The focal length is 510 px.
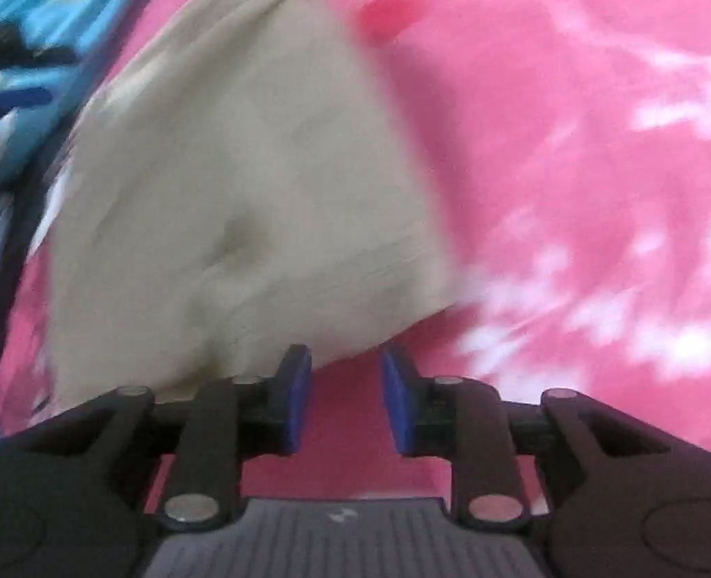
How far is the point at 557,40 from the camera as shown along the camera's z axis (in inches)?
7.71

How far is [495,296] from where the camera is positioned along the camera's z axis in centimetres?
17.7

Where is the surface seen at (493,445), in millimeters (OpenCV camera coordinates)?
(21, 24, 75)

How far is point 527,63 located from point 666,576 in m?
0.206

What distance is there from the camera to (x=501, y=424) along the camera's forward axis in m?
0.081

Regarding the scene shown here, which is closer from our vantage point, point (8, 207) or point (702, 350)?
point (702, 350)

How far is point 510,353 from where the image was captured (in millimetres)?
169

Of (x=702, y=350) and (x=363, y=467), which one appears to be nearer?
(x=702, y=350)

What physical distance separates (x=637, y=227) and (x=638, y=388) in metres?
0.055

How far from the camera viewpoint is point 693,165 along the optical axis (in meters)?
0.153

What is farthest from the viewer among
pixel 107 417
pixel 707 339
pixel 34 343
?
pixel 34 343

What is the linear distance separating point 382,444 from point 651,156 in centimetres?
14.7

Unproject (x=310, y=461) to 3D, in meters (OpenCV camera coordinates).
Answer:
(-0.018, 0.070, 0.202)

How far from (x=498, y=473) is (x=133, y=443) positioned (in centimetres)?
5.4

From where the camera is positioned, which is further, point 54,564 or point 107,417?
point 107,417

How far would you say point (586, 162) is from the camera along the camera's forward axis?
0.571 ft

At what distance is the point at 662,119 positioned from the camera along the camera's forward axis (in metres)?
0.164

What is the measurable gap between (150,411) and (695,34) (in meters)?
0.235

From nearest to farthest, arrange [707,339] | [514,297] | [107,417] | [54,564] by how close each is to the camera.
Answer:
[54,564] → [107,417] → [707,339] → [514,297]

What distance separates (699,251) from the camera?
0.145 meters

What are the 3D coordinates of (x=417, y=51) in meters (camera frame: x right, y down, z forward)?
(0.031, -0.114, 0.230)

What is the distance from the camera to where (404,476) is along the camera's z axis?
0.183m

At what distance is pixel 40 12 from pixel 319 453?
47.8cm
